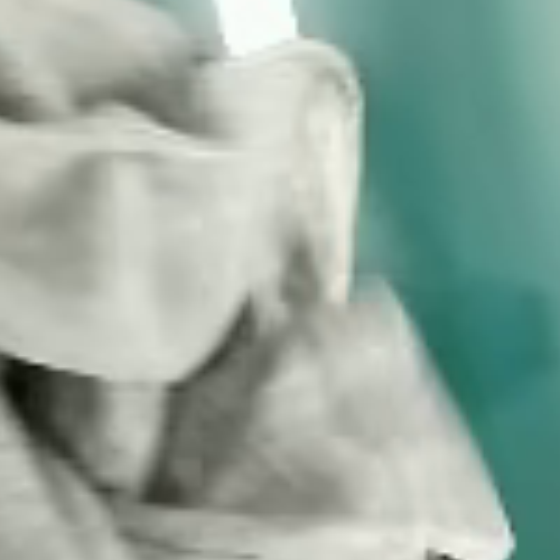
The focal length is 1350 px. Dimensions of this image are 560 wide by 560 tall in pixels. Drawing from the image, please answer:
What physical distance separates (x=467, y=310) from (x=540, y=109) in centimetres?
6.3

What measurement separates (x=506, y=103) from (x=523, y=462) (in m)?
0.108

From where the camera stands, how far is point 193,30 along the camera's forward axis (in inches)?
12.60

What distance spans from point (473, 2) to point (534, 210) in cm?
6.5

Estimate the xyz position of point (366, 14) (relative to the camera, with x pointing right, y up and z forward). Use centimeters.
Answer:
(2.2, 6.8, 35.6)

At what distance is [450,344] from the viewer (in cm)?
38.9

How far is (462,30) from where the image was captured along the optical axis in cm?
37.9

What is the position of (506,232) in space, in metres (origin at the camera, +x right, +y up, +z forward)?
(0.065, 0.014, 0.399)

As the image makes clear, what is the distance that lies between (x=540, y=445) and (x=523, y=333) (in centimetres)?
3.7

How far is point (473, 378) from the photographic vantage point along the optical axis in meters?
0.396

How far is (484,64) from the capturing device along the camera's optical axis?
1.266 feet

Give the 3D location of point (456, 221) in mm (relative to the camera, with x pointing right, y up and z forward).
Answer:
(49, 16, 385)

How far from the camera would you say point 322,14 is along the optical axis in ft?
1.135

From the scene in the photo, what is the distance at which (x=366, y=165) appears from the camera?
360 millimetres

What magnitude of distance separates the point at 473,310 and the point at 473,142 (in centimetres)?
4.8

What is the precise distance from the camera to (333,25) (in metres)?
0.349

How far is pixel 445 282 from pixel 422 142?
0.133 ft

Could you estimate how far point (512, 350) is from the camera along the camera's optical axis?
1.333ft
